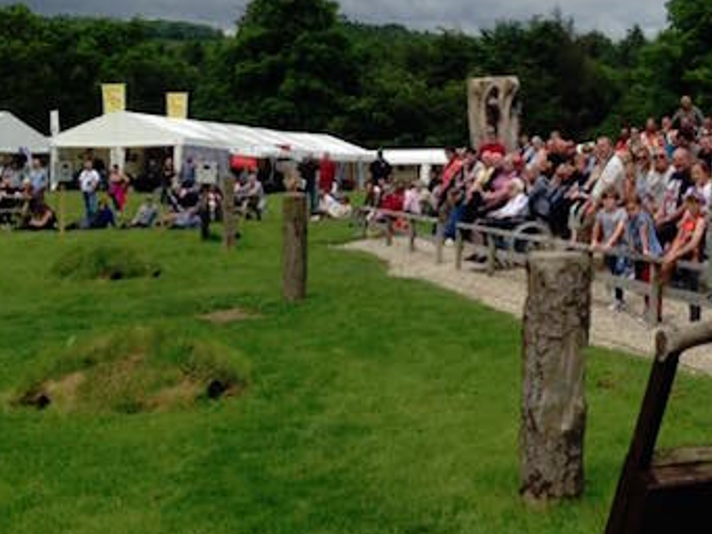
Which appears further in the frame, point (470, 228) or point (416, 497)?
point (470, 228)

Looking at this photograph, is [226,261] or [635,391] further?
[226,261]

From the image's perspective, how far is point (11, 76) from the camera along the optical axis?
7464 cm

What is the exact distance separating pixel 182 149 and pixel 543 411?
2989 centimetres

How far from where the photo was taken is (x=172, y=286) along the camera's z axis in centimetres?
1761

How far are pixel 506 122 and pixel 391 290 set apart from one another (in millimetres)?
7990

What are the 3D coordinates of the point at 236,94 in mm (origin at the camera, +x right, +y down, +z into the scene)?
(-5861, -8586, 60780)

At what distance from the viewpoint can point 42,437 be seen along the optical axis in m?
8.80

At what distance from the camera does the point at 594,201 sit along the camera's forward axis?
15.2m

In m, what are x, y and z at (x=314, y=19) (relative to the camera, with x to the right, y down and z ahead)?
(-2.01, -12.09, 59.14)

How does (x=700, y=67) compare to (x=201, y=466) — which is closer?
(x=201, y=466)

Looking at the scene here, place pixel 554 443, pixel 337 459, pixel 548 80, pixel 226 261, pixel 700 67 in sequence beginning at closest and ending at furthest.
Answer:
1. pixel 554 443
2. pixel 337 459
3. pixel 226 261
4. pixel 700 67
5. pixel 548 80

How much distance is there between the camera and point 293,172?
39063mm

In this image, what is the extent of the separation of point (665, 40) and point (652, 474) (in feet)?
143

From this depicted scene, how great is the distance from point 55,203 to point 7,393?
29.2 metres

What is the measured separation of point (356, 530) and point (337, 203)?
2695 cm

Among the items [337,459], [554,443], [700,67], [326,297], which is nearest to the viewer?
[554,443]

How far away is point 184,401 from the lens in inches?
372

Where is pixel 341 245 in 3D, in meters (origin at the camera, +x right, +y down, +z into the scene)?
(-0.27, -0.43, 23.89)

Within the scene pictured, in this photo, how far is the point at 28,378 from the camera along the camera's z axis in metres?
10.1

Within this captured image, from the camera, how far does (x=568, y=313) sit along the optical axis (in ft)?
21.3

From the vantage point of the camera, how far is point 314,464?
775 centimetres

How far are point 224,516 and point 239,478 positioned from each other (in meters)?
0.68
